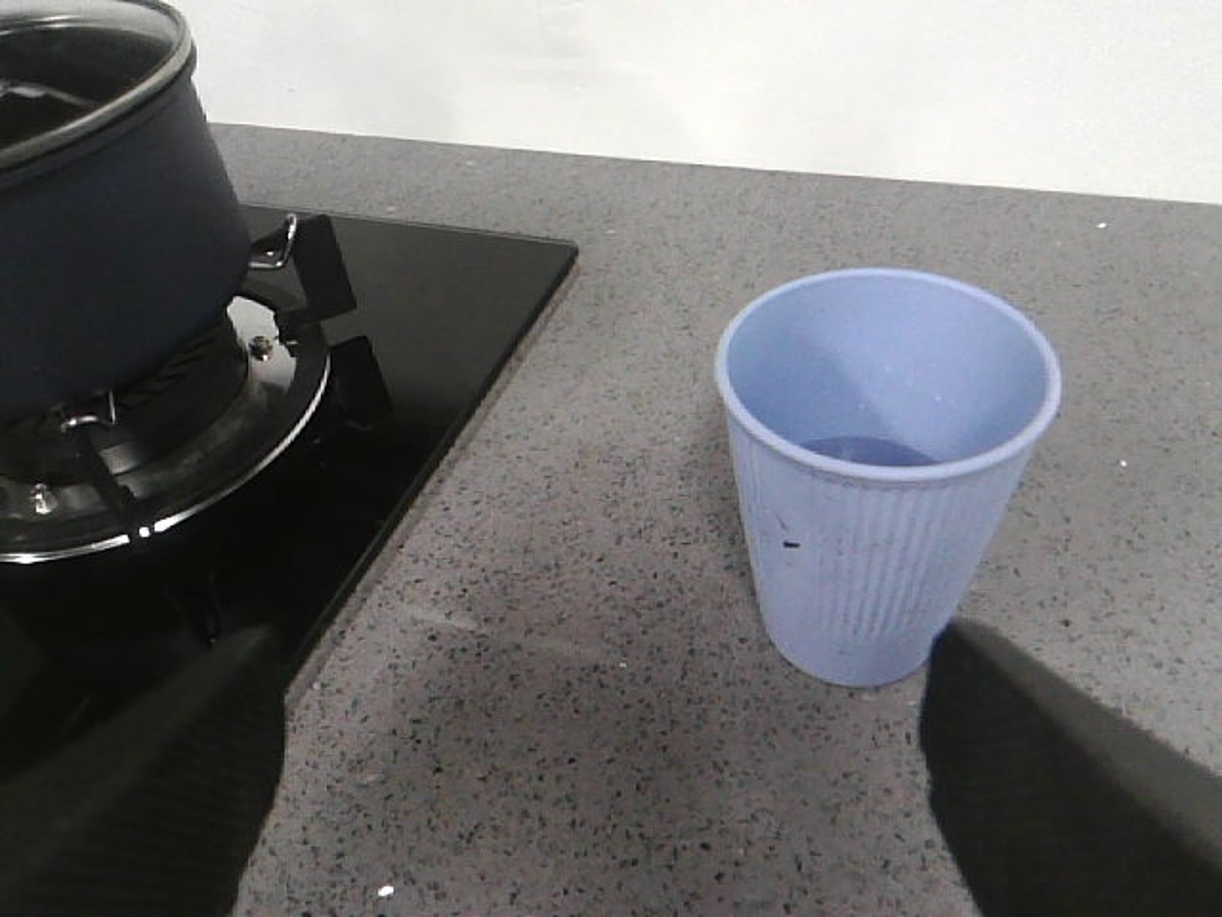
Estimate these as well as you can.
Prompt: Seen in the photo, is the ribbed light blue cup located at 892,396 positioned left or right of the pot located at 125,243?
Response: right

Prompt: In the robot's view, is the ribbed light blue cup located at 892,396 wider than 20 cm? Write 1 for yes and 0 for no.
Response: 0

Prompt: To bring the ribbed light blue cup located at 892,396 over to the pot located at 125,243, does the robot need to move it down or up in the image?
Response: up

